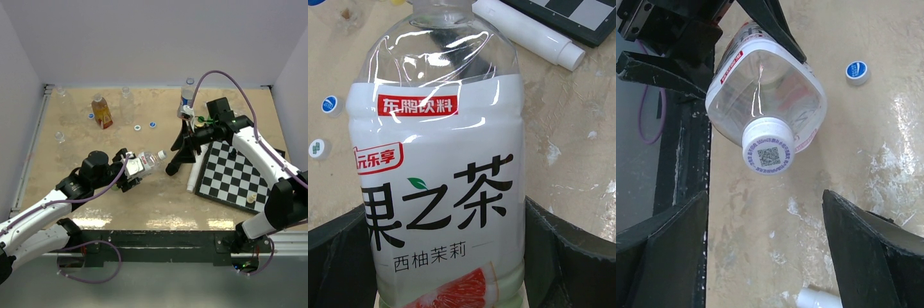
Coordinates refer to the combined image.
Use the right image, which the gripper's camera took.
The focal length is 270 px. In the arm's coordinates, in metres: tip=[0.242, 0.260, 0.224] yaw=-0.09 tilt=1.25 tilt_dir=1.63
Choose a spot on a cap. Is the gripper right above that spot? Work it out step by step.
Cap: pixel (768, 154)
Going straight down, the gripper lands at: (833, 231)
Offset right in the image ≈ 0.008 m (measured parallel to the ground, though from here the point appears left of the landing spot)
Offset up in the image ≈ 0.021 m
Image right, in the arm's axes = (cos(yaw), sin(yaw)) = (cos(-0.09), sin(-0.09)) = (0.996, -0.090)
Image up, in the arm's axes = (-sin(yaw), cos(yaw)) = (0.090, 0.996)
Move = offset right × image right + offset up × image up = 0.008 × (0.996, -0.090) + 0.021 × (0.090, 0.996) = (0.010, 0.020) m
Goal = tip + move = (0.242, 0.260) + (0.010, 0.020) = (0.252, 0.280) m
Length of the move = √(0.010² + 0.020²) = 0.022 m
Lined up (within 0.02 m)? 0.022 ≥ 0.02, so no
